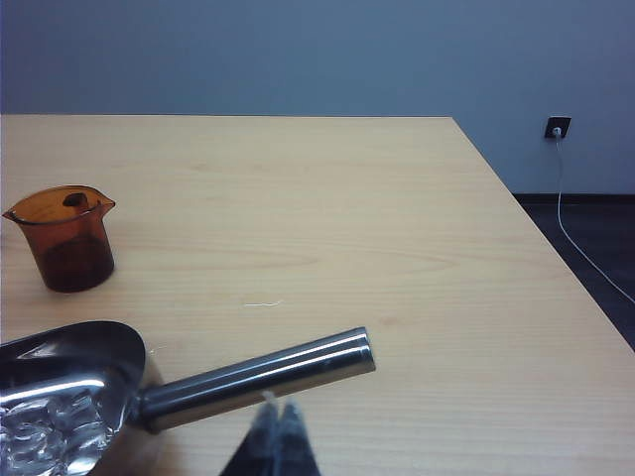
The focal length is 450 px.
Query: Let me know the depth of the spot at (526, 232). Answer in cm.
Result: 41.5 centimetres.
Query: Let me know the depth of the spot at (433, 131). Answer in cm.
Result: 64.0 centimetres.
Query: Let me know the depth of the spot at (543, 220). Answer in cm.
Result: 192.9 centimetres.
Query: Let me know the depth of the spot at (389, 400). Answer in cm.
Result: 25.9 centimetres.
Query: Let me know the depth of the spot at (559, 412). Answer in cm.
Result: 25.4 centimetres.
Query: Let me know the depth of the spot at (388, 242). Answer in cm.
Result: 39.7 centimetres.
